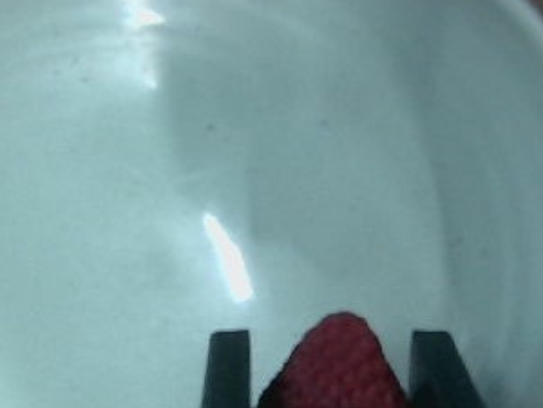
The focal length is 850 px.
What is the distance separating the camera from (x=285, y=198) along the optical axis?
173 mm

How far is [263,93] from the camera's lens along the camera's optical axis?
0.531ft

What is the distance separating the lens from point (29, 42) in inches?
6.31

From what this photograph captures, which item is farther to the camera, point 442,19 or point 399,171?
point 399,171

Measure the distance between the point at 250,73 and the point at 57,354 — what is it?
8.2 centimetres

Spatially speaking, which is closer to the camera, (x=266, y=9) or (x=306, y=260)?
(x=266, y=9)

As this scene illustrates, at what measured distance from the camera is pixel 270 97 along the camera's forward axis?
0.162 meters

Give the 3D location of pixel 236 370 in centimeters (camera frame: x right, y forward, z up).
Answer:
(-0.6, 13.6, -2.7)

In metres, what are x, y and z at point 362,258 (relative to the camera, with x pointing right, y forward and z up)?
(0.019, 0.177, -0.011)

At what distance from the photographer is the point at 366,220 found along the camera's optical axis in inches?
6.81

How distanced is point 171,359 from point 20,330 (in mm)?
34

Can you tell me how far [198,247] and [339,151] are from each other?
37mm

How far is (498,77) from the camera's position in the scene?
147 millimetres

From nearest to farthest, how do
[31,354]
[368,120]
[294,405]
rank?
[294,405] → [368,120] → [31,354]

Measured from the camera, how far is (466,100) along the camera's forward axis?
153mm

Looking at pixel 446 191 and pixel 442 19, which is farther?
pixel 446 191

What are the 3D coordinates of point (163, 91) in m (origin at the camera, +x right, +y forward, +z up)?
(-0.021, 0.164, 0.022)

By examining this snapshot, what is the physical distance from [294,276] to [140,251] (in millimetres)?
33

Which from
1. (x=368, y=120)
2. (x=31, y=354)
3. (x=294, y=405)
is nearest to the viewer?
(x=294, y=405)

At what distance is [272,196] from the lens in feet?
0.567

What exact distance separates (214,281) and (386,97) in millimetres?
56

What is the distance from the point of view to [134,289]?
185 millimetres

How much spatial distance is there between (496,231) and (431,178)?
1.7 cm
